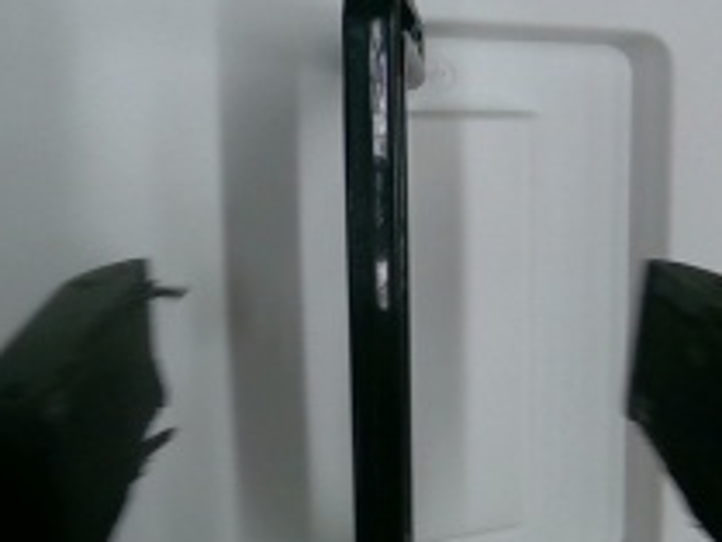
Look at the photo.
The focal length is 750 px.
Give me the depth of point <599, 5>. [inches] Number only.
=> 5.6
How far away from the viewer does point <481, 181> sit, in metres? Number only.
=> 0.141
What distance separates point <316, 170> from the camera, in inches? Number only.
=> 5.1
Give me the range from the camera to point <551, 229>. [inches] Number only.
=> 5.8
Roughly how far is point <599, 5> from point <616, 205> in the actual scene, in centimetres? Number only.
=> 3.8
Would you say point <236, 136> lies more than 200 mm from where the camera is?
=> no
